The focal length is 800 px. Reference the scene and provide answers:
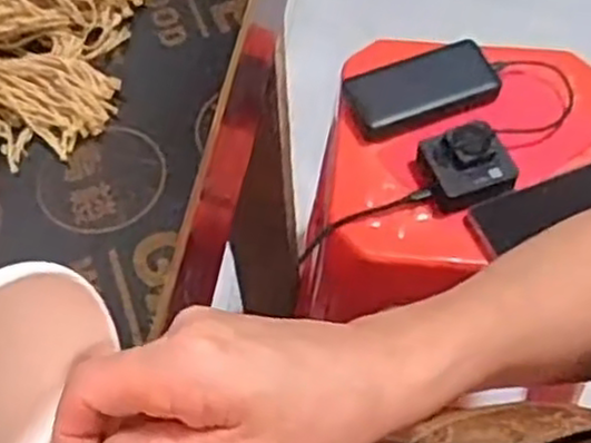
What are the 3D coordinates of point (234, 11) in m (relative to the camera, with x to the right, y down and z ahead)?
(-0.035, -0.119, 0.448)

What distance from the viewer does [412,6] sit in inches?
66.51

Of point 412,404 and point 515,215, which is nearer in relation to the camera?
point 412,404

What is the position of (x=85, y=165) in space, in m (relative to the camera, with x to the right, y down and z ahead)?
(-0.105, -0.028, 0.395)

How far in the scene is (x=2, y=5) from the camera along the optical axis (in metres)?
0.405

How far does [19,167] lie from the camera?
396 mm

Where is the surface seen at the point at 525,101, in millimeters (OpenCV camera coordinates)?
(242, -126, 838)

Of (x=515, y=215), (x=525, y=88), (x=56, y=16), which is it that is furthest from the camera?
(x=525, y=88)

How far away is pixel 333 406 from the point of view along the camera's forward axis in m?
0.282

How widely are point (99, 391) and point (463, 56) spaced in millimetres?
663

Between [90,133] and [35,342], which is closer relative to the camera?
[35,342]

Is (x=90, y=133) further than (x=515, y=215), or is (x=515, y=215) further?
(x=515, y=215)

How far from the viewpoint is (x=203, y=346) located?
27.5cm

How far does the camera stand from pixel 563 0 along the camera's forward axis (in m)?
1.777

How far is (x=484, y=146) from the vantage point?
783 mm

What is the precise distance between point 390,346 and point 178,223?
13.0cm

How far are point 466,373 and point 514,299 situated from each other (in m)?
0.045

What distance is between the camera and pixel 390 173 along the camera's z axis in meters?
0.801

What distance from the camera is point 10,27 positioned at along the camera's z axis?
40.5cm

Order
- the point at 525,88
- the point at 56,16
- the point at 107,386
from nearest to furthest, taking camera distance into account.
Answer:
the point at 107,386 → the point at 56,16 → the point at 525,88

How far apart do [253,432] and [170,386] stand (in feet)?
0.105

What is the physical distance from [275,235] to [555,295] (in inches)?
26.90

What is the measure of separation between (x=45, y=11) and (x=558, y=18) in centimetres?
159.1
